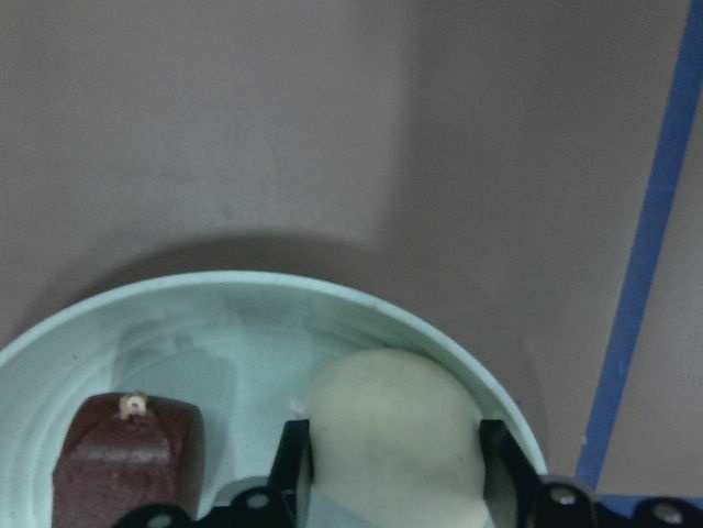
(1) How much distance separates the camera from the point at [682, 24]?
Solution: It's 15.2 centimetres away.
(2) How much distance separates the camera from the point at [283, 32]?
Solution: It's 14.5 centimetres away.
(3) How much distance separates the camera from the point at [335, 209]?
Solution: It's 15.9 centimetres away.
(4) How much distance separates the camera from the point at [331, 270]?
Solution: It's 16.4 centimetres away.
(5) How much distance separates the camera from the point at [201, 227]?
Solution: It's 15.8 centimetres away.
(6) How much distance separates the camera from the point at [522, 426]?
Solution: It's 15.5 centimetres away.
